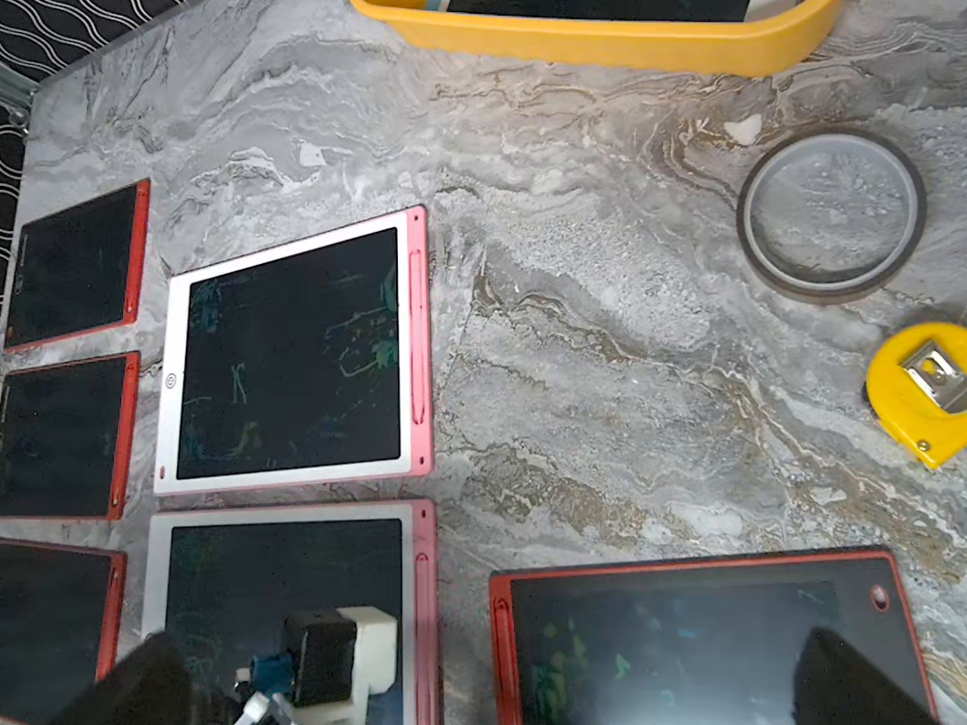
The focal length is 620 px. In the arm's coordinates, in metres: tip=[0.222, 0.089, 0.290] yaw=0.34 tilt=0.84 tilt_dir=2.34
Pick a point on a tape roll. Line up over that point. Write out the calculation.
Tape roll: pixel (831, 214)
Spot straight below the gripper: (717, 561)
Offset right in the picture: about 0.079 m
Offset up in the picture: about 0.179 m
Picture right, in the arm's axes = (cos(yaw), sin(yaw)) = (cos(0.34), sin(0.34)) = (0.943, 0.333)
Picture up, in the arm's axes = (-sin(yaw), cos(yaw)) = (-0.333, 0.943)
Move = offset right * picture right + offset up * picture up = 0.079 * (0.943, 0.333) + 0.179 * (-0.333, 0.943) = (0.015, 0.195) m
New position = tip + move = (0.222, 0.089) + (0.015, 0.195) = (0.237, 0.284) m
Length of the move = sqrt(0.015^2 + 0.195^2) = 0.196 m
Lined up before the move (within 0.02 m)? 0.196 >= 0.02, so no
